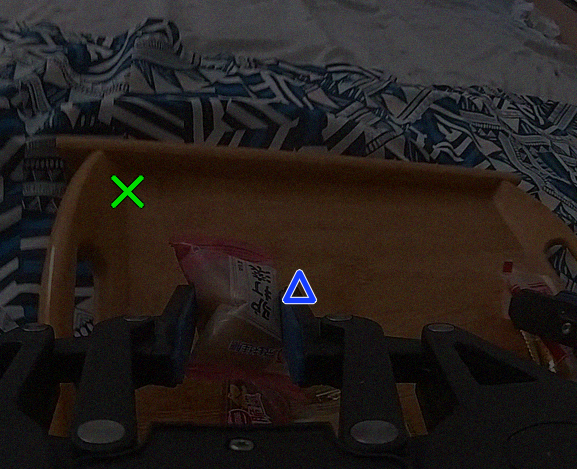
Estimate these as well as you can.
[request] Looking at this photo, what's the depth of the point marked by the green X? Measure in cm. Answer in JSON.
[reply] {"result_cm": 25.5}
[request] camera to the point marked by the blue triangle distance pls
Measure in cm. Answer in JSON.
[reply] {"result_cm": 25.1}
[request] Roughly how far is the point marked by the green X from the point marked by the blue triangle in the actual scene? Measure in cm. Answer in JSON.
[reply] {"result_cm": 11.1}
